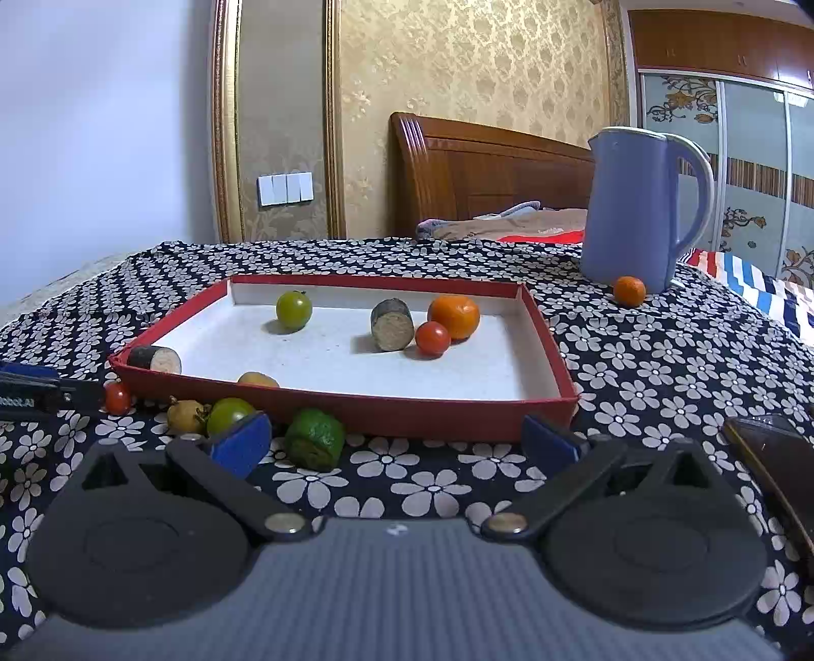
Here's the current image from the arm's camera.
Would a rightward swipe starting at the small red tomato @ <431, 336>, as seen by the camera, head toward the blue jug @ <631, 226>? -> yes
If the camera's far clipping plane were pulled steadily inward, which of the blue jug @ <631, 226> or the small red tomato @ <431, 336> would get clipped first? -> the blue jug
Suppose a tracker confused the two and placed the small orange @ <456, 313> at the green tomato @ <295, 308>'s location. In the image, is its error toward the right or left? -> left
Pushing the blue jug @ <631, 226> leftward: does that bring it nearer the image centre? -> yes
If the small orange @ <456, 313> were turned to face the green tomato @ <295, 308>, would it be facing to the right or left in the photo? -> left
